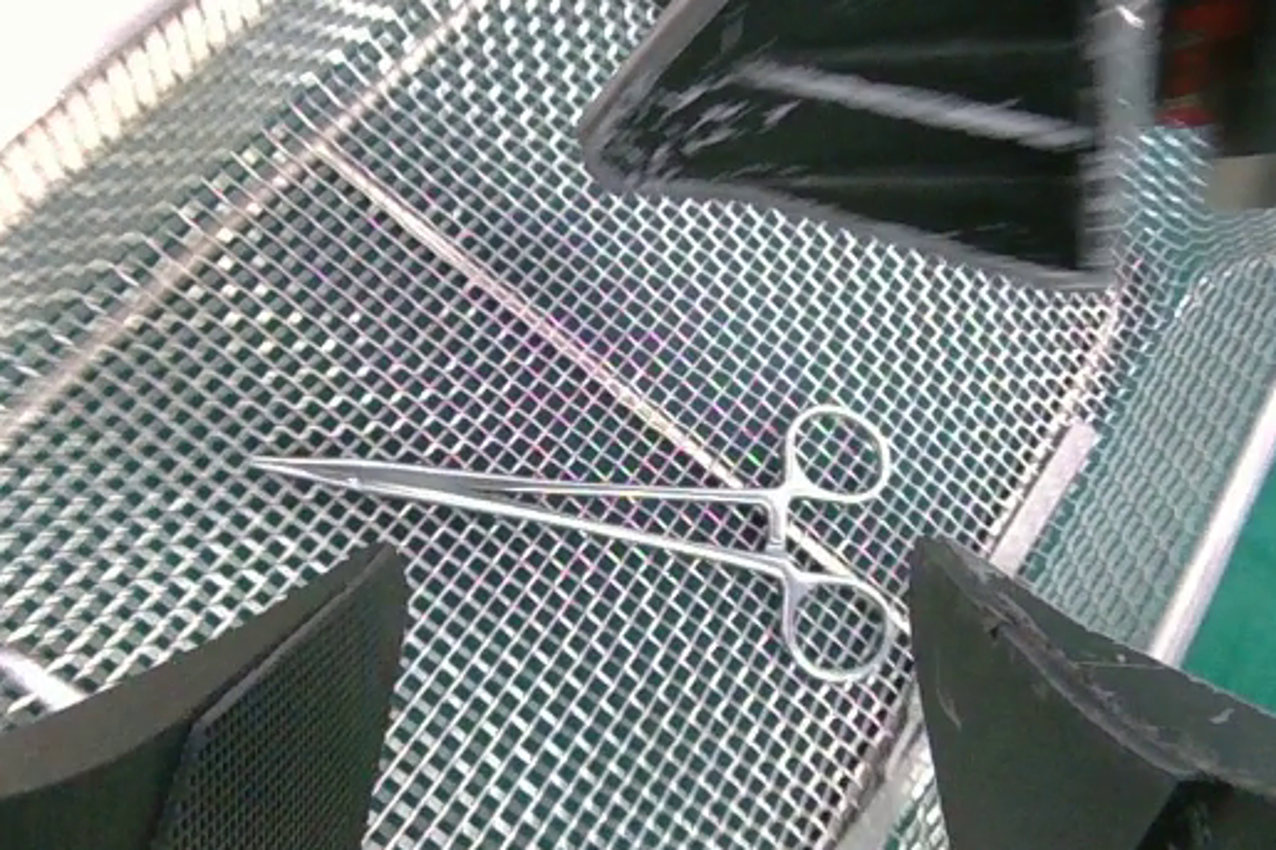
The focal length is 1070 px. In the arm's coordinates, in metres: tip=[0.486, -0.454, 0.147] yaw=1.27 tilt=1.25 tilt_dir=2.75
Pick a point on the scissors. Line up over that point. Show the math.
Scissors: pixel (439, 486)
Where the gripper would land: (525, 674)
Gap right in the picture ≈ -0.023 m
Gap up in the picture ≈ 0.043 m
Picture right, in the arm's axes = (cos(yaw), sin(yaw)) = (cos(1.27), sin(1.27)) = (0.296, 0.955)
Picture up, in the arm's axes = (-sin(yaw), cos(yaw)) = (-0.955, 0.296)
Move = gap right × picture right + gap up × picture up = -0.023 × (0.296, 0.955) + 0.043 × (-0.955, 0.296) = (-0.048, -0.009) m
Goal = tip + move = (0.486, -0.454) + (-0.048, -0.009) = (0.438, -0.463) m
Length of the move = √((-0.048)² + (-0.009)²) = 0.049 m
Lined up before moving (within 0.02 m)? 0.049 ≥ 0.02, so no
